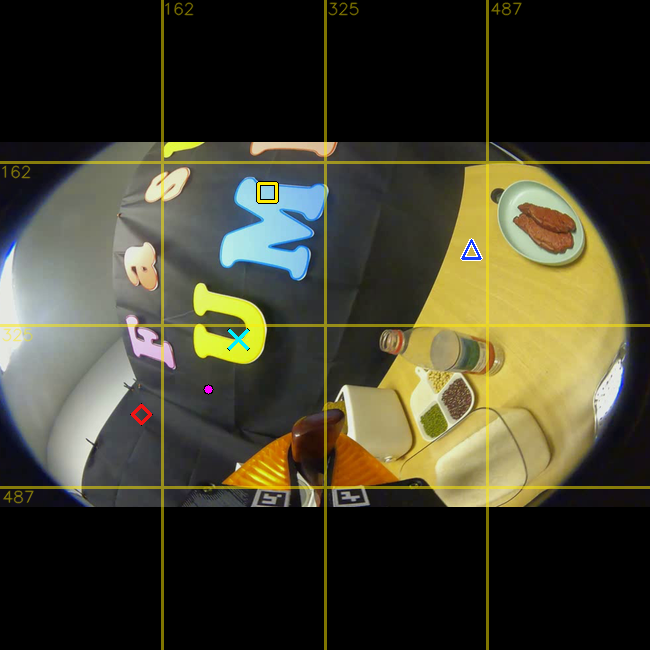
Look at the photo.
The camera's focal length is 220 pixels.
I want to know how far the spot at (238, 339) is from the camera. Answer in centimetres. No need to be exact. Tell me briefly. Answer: Around 73 cm.
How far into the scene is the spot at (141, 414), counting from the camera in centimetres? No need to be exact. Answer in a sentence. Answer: The spot at (141, 414) sits about 74 cm away.
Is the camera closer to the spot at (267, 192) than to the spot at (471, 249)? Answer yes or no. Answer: no
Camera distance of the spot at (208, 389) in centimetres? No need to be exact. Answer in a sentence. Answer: The depth is 80 cm.
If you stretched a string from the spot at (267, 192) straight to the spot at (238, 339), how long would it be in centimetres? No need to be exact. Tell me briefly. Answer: Best guess: 58 cm.
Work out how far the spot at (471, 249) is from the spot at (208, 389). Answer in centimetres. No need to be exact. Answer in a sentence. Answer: It's about 108 cm.
